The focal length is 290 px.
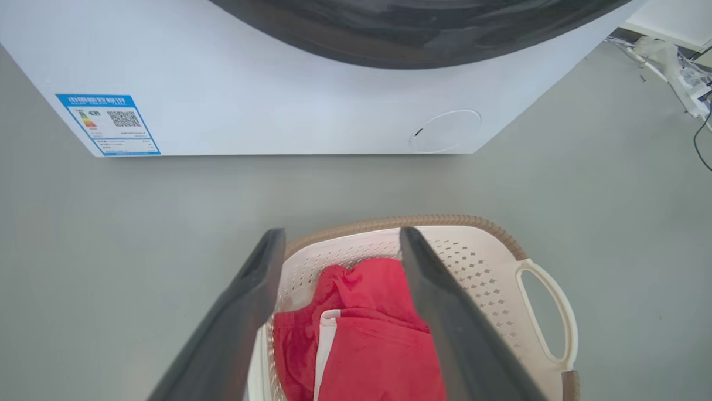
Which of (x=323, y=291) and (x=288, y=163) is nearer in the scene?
(x=323, y=291)

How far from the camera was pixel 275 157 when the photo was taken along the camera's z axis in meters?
0.417

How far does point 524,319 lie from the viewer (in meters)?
0.311

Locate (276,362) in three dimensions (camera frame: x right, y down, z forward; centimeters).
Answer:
(-6.9, 13.9, 24.4)

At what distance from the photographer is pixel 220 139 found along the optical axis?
357mm

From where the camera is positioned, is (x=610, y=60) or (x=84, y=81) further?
(x=610, y=60)

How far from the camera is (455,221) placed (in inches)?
12.85

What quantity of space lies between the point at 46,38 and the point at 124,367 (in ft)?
1.011

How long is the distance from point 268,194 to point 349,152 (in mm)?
134

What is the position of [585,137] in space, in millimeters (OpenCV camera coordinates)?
(498, -137, 615)

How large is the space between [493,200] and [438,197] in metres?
0.102

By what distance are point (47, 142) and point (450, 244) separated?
531mm

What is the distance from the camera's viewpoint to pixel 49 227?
0.311 metres

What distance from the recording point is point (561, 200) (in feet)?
1.703

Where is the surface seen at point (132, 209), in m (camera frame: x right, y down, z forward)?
(-0.277, 0.011, 0.340)

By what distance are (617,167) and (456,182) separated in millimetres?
410

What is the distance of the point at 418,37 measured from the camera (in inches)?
9.16

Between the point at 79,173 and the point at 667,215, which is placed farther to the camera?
the point at 667,215

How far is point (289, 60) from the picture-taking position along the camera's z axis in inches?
10.60

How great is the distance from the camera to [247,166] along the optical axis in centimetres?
40.0

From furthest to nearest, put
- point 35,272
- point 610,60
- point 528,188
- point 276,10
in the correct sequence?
point 610,60 → point 528,188 → point 35,272 → point 276,10

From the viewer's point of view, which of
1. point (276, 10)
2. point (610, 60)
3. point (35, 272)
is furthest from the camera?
point (610, 60)

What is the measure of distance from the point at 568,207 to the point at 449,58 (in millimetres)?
420
